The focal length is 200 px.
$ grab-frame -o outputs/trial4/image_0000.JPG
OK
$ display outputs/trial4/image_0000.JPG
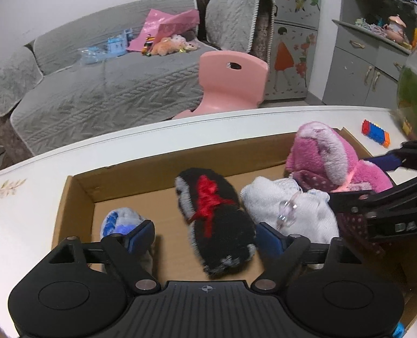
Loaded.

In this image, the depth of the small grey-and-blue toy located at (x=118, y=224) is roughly 14 centimetres.
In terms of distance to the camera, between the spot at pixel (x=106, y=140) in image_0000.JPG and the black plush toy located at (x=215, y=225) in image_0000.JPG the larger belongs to the spot at pixel (x=106, y=140) in image_0000.JPG.
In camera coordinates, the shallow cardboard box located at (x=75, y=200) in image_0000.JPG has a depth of 16 centimetres.
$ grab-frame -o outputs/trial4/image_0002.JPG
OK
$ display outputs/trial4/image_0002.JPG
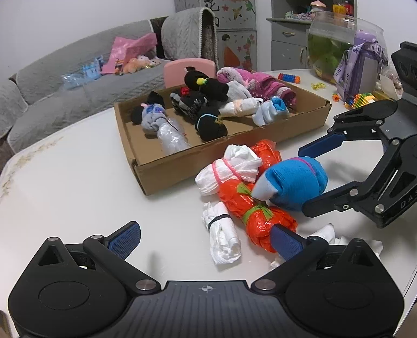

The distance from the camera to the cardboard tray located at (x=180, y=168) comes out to 22 centimetres.
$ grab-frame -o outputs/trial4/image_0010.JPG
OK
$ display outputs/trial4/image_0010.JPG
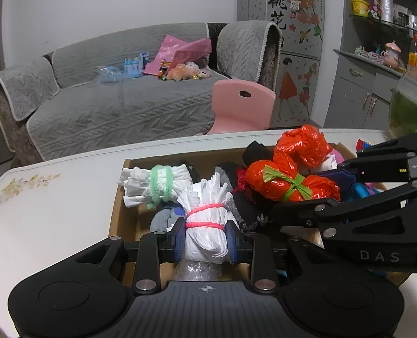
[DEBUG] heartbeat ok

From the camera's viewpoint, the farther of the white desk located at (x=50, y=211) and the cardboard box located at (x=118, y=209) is the white desk.
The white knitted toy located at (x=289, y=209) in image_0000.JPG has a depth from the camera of 14 centimetres.
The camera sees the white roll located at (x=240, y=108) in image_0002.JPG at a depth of 31 centimetres.
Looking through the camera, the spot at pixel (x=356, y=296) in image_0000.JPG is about 4 centimetres away.
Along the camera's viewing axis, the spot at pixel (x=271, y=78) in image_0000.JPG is 116 centimetres out.
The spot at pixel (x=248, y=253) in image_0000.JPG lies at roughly 11 centimetres from the camera.
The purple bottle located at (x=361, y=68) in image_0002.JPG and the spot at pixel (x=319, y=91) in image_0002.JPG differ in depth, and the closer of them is the purple bottle located at (x=361, y=68) in image_0002.JPG.
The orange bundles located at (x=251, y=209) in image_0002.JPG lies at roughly 17 centimetres from the camera.
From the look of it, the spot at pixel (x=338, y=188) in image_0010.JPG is 13 centimetres from the camera.
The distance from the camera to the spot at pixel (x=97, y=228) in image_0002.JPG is 19 centimetres.
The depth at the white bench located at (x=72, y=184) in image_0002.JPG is 25 centimetres.
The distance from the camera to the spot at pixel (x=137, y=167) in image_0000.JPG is 18 centimetres.
